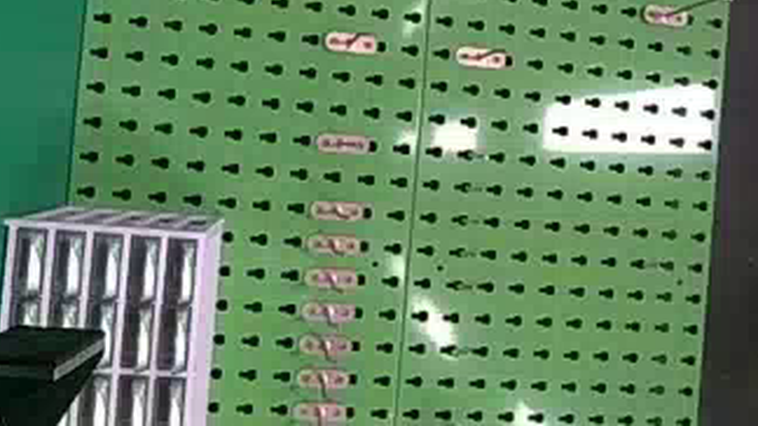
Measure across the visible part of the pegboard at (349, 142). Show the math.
True span ~ 99.5 cm
Edge pixels: (76, 141), (714, 145)
Span in the image = sqrt((714 - 76)**2 + (145 - 141)**2) = 638 px
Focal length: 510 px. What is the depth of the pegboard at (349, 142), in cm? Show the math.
Distance from the camera = focal length * true span / span in the image = 510 * 99.5 / 638 = 79.5 cm
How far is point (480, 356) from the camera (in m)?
0.771
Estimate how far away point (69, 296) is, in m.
0.563
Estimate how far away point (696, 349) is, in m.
0.805
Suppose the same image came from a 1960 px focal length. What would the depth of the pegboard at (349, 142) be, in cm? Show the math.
Distance from the camera = focal length * true span / span in the image = 1960 * 99.5 / 638 = 305.7 cm
